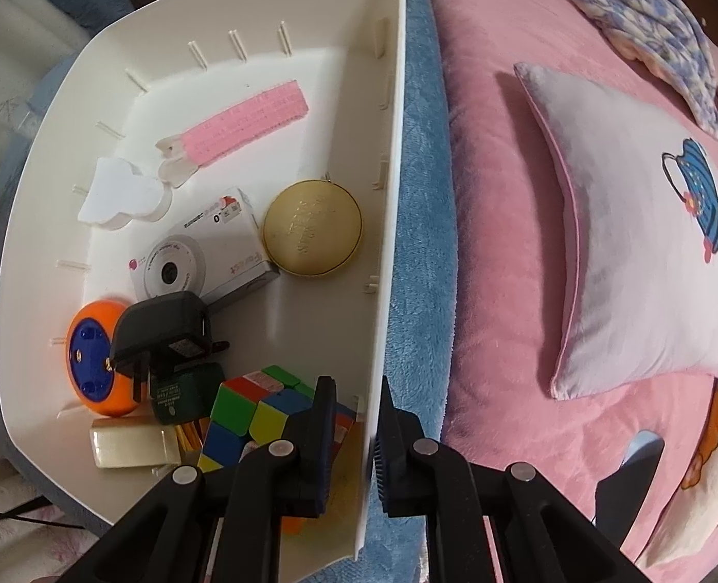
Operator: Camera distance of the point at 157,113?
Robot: 19.5 centimetres
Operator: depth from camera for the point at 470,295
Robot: 31.9 centimetres
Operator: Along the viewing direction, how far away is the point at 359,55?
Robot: 18.6 centimetres
